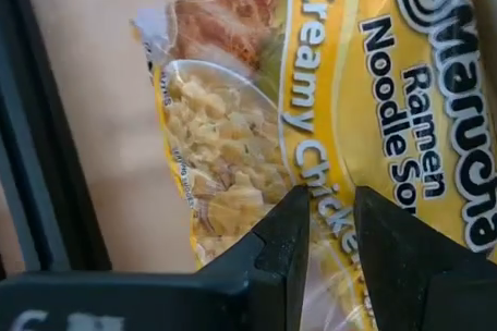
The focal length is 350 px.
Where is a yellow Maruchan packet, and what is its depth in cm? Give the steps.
Position in the image: (314, 64)
Edge pixels: (178, 185), (488, 110)
Size in pixels = sqrt((488 - 178)^2 + (185 - 110)^2) = 319 px
Actual size: about 10.9 cm
Distance from the camera = focal length * actual size / size in pixels = 350 * 10.9 / 319 = 12.0 cm
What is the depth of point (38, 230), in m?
0.132
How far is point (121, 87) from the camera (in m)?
0.141
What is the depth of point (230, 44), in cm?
11.7
